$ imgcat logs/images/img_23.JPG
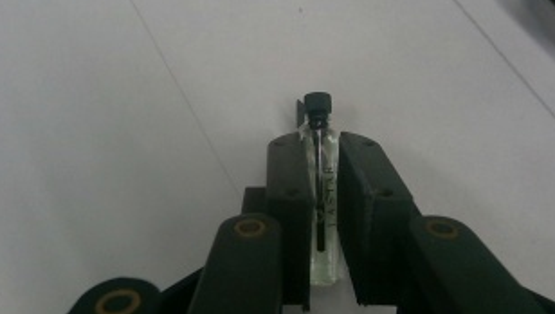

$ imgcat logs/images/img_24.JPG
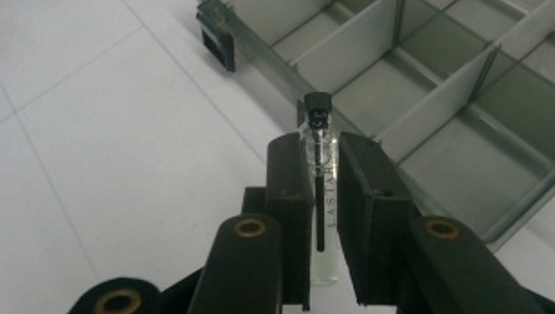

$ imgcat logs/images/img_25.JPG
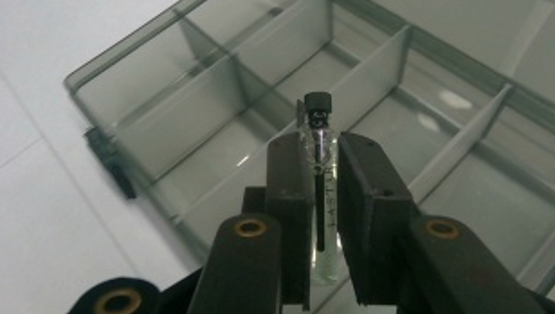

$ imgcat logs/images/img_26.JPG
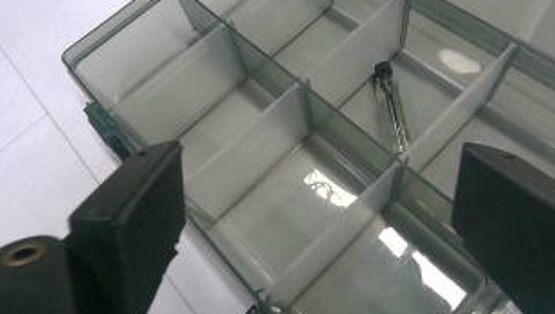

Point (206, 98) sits 0.193m from the camera.
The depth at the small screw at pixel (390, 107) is 0.177m.
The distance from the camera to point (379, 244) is 0.158m.
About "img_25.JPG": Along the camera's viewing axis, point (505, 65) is 0.199m out.
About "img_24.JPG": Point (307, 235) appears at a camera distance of 0.077m.
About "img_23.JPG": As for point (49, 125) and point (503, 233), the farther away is point (49, 125).
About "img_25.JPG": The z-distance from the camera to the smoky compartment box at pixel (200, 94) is 0.177m.
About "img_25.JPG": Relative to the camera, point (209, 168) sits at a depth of 0.195m.
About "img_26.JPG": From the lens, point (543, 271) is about 0.067m away.
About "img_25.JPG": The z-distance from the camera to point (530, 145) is 0.174m.
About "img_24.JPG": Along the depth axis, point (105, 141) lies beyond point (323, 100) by 0.111m.
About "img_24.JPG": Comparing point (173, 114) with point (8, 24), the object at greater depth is point (8, 24).
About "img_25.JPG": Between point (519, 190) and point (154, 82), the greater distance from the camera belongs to point (154, 82).
